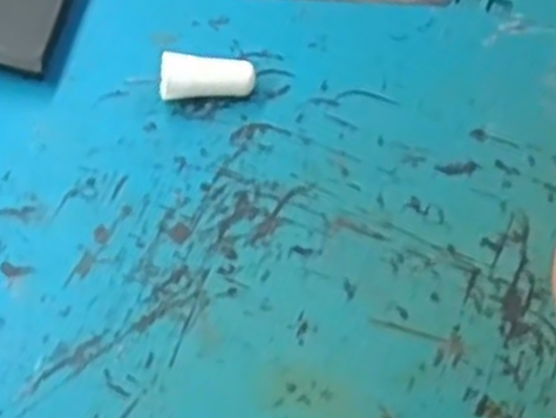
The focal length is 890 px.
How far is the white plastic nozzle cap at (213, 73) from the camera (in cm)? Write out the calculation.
Endpoints: (159, 76), (256, 80)
Actual span ~ 2.4 cm
Apparent span = sqrt((256 - 159)**2 + (80 - 76)**2) = 97 px
Depth = focal length * actual span / apparent span = 890 * 2.4 / 97 = 22.0 cm
